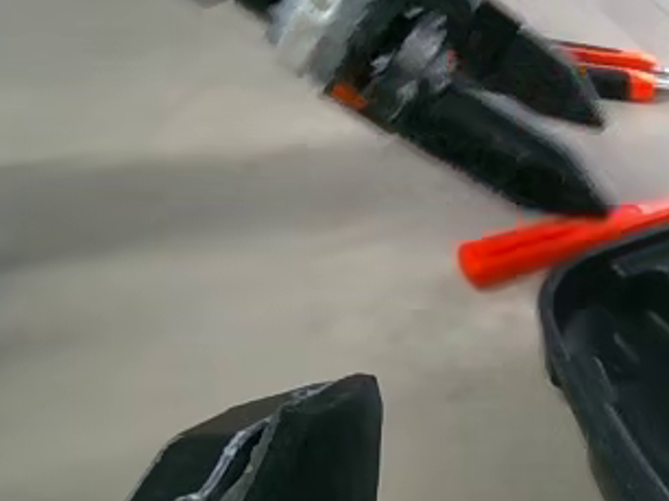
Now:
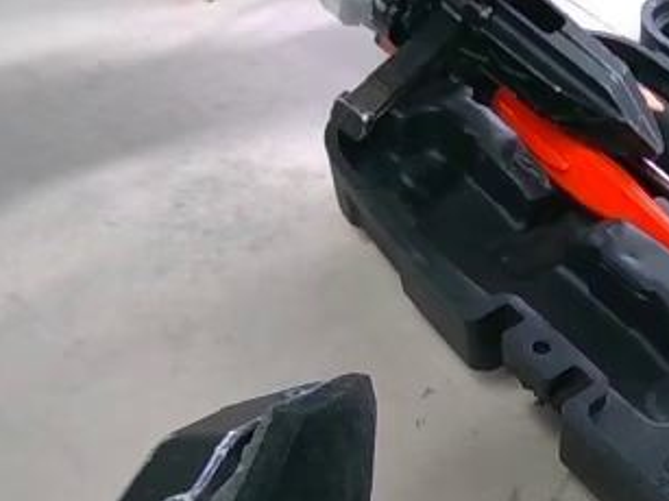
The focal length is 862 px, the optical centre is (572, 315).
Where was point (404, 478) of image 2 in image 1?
out of view
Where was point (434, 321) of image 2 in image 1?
out of view
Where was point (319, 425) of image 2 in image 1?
on the gripper
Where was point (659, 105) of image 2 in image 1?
out of view
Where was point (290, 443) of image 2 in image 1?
on the gripper
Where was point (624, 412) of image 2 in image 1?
out of view
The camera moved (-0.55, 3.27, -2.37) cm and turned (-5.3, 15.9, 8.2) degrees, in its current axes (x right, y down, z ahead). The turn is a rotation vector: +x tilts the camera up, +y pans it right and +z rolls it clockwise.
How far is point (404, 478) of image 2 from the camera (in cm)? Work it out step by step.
Match in image 1: out of view, so can't triangulate
Depth by eye ≈ 22.6 cm
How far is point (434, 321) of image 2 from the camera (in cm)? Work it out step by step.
Match in image 1: out of view, so can't triangulate
Depth by eye ≈ 25.4 cm
